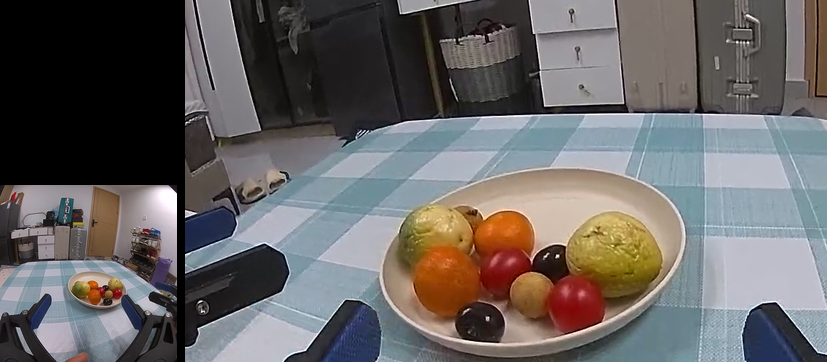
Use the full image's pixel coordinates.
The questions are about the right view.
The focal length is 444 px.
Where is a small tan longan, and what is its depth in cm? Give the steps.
Position in the image: (531, 294)
Opposite edges: (525, 317), (534, 272)
Span in pixels = √((534 − 525)² + (317 − 272)²) = 46 px
Physical span ≈ 2.6 cm
Distance from the camera = focal length × physical span ÷ span in pixels = 444 × 2.6 ÷ 46 = 25.1 cm
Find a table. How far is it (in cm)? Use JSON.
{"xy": [759, 191], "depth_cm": 34.6}
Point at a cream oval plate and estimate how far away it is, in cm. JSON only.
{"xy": [599, 191], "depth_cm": 35.2}
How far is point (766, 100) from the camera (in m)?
1.681
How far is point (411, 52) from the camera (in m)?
2.233
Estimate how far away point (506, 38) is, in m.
1.958
